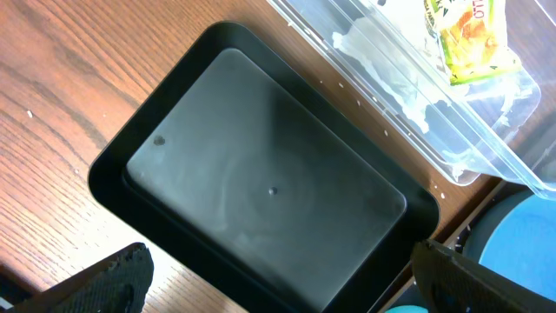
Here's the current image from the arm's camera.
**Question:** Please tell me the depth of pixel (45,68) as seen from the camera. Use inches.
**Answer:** 9.8 in.

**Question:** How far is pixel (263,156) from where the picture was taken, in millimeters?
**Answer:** 276 mm.

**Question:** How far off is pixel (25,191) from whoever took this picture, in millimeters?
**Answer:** 256 mm.

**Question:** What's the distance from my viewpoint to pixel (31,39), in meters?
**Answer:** 0.247 m.

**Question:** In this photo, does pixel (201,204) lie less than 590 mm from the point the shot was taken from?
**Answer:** Yes.

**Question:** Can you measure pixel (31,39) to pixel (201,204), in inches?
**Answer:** 8.2 in.

